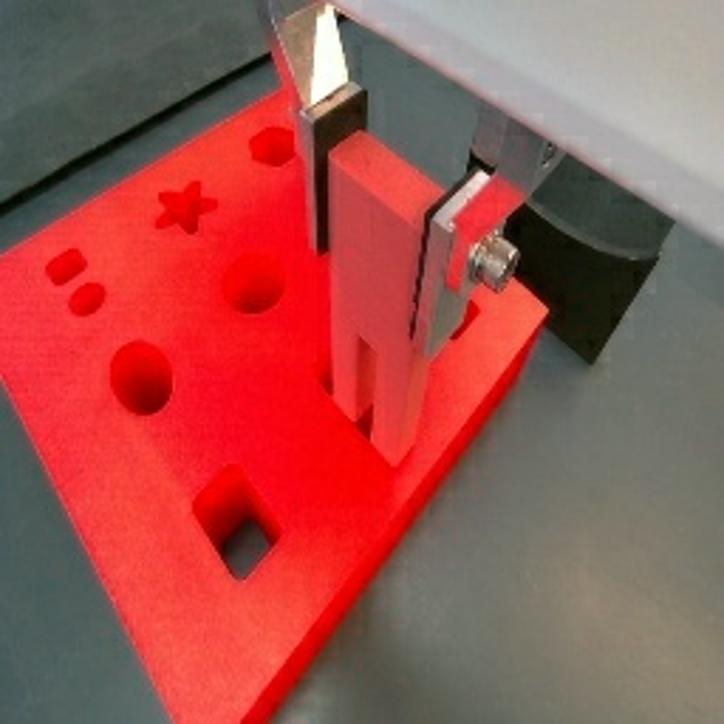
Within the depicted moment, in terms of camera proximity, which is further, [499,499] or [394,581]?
[499,499]

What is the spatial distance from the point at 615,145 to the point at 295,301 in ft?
0.61

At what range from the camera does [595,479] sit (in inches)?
10.03

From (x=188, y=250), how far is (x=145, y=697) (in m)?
0.17

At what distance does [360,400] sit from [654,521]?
183mm

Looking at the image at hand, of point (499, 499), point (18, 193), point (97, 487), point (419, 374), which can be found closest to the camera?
point (419, 374)

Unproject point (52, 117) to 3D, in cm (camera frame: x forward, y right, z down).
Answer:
(33.9, -23.3, -14.4)

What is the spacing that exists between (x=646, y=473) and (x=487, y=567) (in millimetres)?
110

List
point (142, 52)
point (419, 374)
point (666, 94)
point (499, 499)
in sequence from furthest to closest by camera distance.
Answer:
point (142, 52), point (499, 499), point (419, 374), point (666, 94)

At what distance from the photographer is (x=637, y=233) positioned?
1.074 ft

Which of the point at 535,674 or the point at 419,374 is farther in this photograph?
the point at 535,674

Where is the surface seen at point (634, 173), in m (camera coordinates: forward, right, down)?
(0.066, 0.043, -0.022)

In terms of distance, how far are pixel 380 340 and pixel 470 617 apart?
0.431ft

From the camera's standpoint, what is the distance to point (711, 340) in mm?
305

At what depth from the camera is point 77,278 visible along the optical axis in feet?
0.78

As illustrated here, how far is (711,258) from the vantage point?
343mm

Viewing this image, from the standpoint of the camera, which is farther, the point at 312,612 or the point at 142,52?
the point at 142,52

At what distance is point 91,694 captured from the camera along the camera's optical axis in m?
0.20

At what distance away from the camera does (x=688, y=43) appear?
6.0 centimetres

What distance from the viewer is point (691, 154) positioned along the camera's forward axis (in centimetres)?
6.1

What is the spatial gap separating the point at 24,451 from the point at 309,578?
0.18 m

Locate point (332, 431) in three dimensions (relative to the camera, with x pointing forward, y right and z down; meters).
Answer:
(0.205, -0.010, 0.023)

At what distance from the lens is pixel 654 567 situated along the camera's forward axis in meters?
0.23
